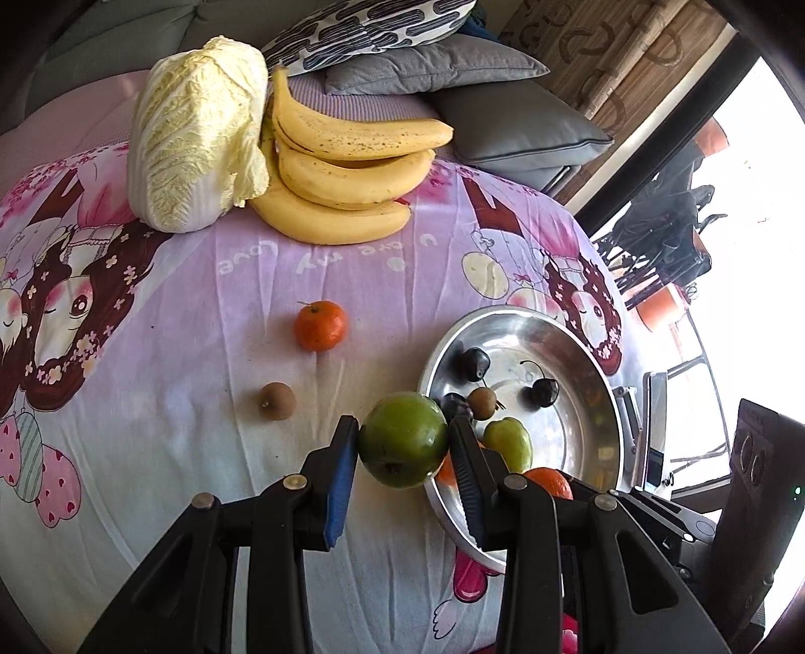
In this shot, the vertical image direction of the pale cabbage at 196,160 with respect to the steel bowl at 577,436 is up.
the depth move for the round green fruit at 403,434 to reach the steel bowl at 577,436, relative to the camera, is farther
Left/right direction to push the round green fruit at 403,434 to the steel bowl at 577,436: right.
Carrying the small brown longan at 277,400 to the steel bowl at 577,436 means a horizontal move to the right in the frame.
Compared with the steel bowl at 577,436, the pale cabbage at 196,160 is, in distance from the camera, closer.
